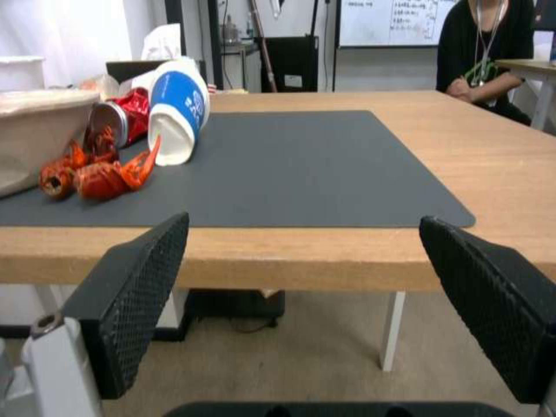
The spot at pixel [101, 371] appears at a camera distance of 63 mm.
The picture puts the spot at pixel [176, 36] at a depth of 709 mm.
The estimated depth of the spot at pixel [360, 380] from the camera is 975 mm.
